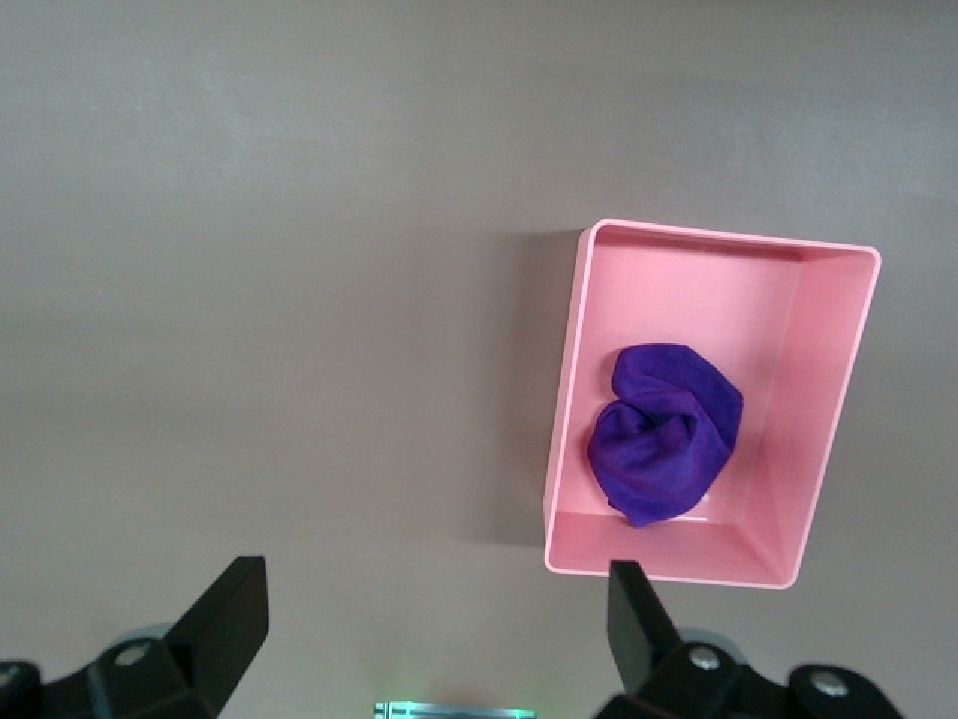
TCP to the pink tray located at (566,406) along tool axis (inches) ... 13
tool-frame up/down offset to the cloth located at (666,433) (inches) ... 2 down
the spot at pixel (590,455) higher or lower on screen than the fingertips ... higher
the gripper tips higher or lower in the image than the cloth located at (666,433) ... lower
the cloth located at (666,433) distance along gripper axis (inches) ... 15
